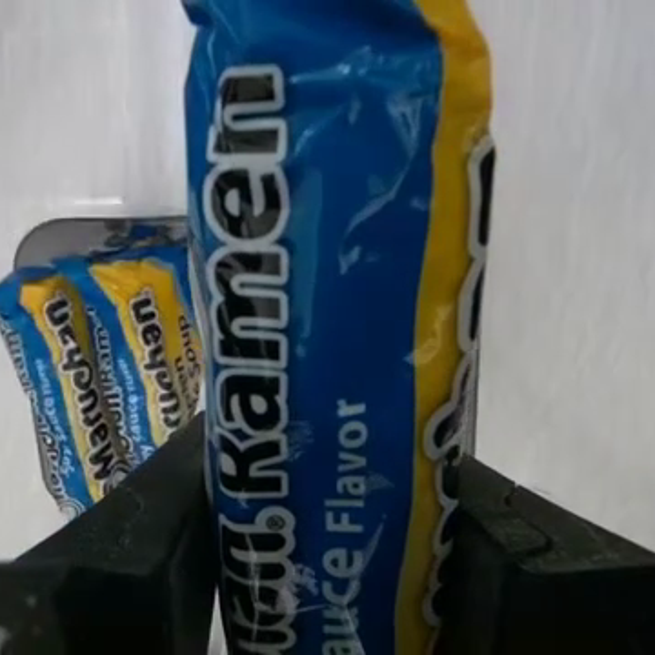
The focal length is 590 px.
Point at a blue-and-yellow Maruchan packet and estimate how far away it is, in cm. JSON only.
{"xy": [341, 91], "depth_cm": 5.7}
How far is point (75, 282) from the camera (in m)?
0.240
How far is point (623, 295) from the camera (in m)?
0.317
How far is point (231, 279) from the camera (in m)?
0.062
